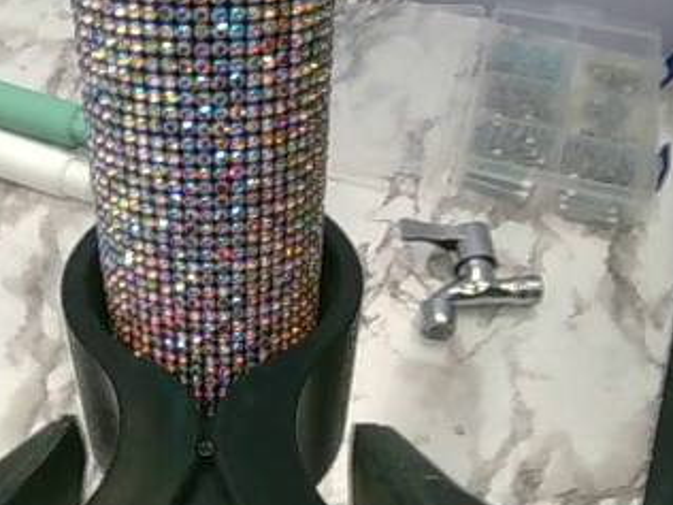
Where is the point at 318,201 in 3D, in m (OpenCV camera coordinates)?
(-0.003, -0.008, 0.135)

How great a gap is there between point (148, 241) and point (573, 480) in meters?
0.412

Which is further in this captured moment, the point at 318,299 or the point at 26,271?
the point at 26,271

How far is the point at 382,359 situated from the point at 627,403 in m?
0.151

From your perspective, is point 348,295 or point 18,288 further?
point 18,288

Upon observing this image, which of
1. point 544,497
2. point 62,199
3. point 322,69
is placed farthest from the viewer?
point 62,199

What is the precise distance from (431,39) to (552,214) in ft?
0.711

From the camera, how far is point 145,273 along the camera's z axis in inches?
5.12

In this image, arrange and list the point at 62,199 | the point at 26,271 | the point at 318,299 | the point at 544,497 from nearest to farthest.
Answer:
the point at 318,299
the point at 544,497
the point at 26,271
the point at 62,199

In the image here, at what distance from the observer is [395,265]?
0.579 m

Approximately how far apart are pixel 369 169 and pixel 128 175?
0.522 m

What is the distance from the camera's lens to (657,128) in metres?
0.643

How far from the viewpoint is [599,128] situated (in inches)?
25.75

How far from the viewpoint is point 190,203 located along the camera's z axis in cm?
12.3

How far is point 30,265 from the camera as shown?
556 millimetres

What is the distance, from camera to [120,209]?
126 millimetres

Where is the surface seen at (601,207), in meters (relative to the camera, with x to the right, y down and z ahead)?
(0.187, -0.030, 0.619)

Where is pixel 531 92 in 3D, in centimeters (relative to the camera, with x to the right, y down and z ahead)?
(14.9, -12.1, 67.7)

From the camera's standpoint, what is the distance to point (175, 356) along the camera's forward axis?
0.137 m

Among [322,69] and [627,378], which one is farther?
[627,378]

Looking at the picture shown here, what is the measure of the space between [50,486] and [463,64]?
0.661 meters

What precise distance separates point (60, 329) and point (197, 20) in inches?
17.59

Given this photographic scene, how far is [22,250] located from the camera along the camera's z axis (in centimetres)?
56.4
